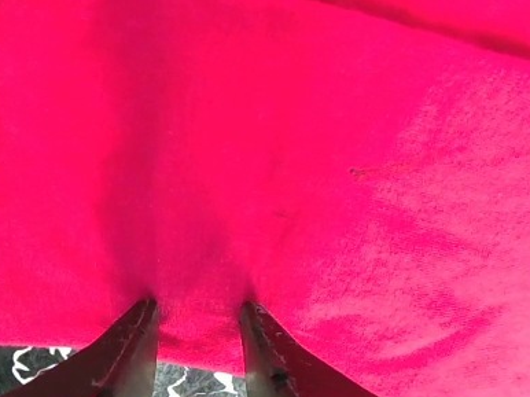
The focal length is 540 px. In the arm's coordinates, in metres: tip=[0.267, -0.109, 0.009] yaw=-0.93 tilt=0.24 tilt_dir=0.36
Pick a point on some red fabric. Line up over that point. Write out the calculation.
Red fabric: at (361, 122)
Spot straight below the gripper: (197, 314)
Offset right in the image ~ 0.036 m
Offset up in the image ~ 0.057 m
Image right, in the arm's axes = (cos(yaw), sin(yaw)) = (cos(-0.93), sin(-0.93)) = (0.598, -0.802)
Image up, in the arm's axes = (-sin(yaw), cos(yaw)) = (0.802, 0.598)
Move = offset right * image right + offset up * image up = 0.036 * (0.598, -0.802) + 0.057 * (0.802, 0.598) = (0.067, 0.005) m
Target = tip + move = (0.267, -0.109) + (0.067, 0.005) = (0.334, -0.104) m
Length of the move = sqrt(0.067**2 + 0.005**2) = 0.067 m
Already lined up (within 0.02 m)? 0.067 >= 0.02, so no
